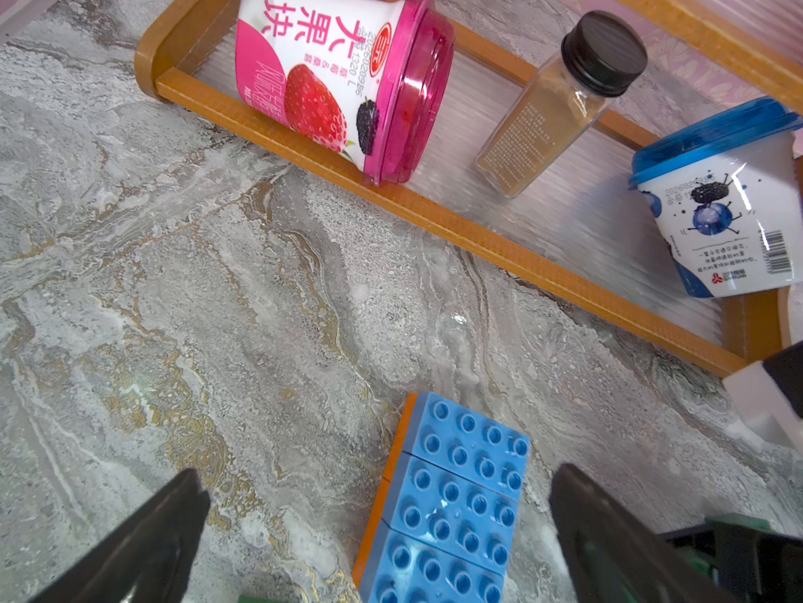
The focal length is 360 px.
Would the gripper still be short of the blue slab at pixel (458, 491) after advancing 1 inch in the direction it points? yes
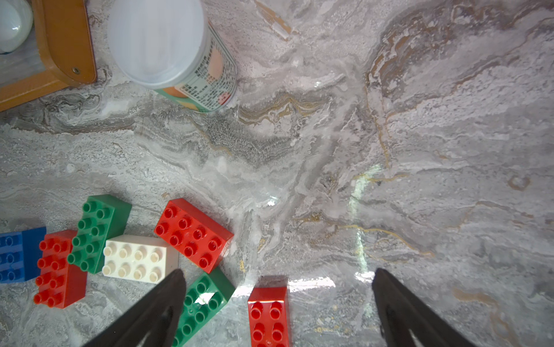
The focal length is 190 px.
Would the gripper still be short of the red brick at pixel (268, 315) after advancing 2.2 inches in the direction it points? no
